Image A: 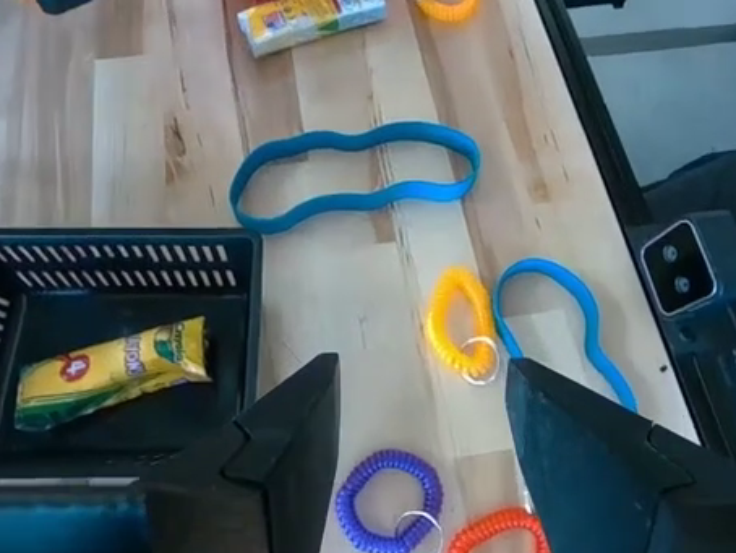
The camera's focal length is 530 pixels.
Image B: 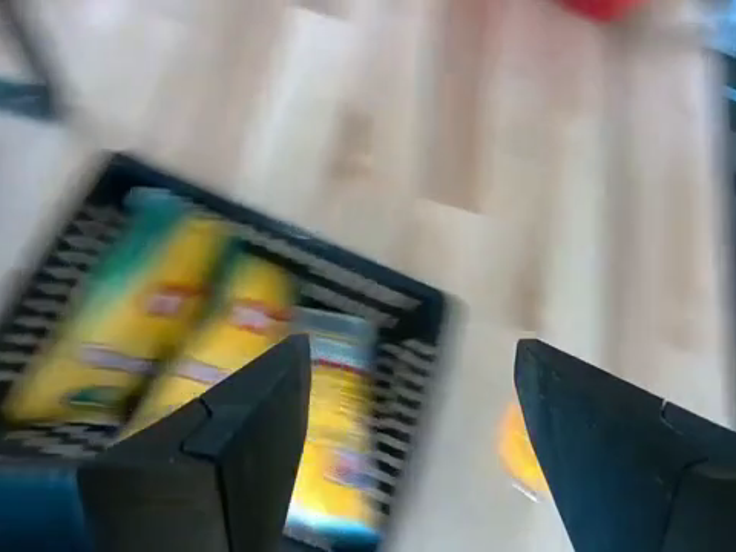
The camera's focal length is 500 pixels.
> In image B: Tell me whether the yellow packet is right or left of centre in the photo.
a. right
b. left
b
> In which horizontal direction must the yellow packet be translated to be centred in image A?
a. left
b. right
b
